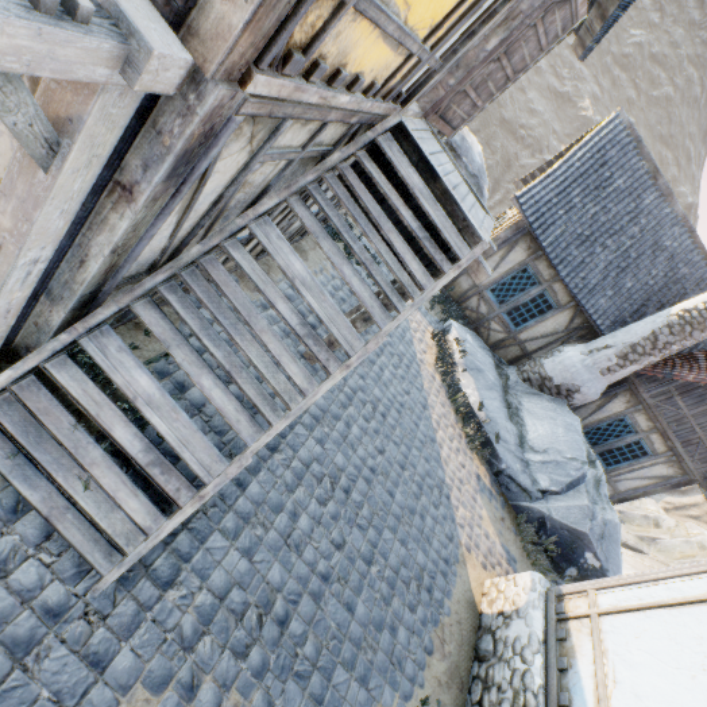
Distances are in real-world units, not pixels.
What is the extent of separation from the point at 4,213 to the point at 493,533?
8.98 meters

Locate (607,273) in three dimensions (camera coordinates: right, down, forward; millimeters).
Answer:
(6839, -2132, 12357)

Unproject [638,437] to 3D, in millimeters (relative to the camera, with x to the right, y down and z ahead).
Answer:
(8201, 2492, 12974)

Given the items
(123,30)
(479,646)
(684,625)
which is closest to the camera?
(123,30)

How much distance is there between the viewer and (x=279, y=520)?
483 centimetres

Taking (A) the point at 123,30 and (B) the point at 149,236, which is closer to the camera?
(A) the point at 123,30

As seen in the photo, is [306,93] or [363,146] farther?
[363,146]

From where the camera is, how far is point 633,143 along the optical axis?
12.5 meters

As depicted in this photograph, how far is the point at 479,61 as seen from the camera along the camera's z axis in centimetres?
596

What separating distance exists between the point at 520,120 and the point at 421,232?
5364 centimetres

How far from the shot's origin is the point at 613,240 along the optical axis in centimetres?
1238

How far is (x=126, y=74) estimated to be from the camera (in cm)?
181

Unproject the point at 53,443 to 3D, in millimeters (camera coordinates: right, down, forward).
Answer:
(-2388, 715, 3235)

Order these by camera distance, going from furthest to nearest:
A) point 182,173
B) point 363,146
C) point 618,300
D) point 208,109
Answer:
1. point 618,300
2. point 363,146
3. point 182,173
4. point 208,109

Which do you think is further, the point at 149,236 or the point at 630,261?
the point at 630,261

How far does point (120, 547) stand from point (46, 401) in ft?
4.26

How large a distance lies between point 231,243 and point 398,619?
502 cm

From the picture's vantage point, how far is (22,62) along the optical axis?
1458 mm

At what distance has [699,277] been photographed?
13.0 m

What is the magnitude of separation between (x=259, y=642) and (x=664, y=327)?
1167 centimetres

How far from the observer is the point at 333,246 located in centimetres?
446

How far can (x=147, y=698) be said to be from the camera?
3.06m

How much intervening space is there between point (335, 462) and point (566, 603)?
13.3ft
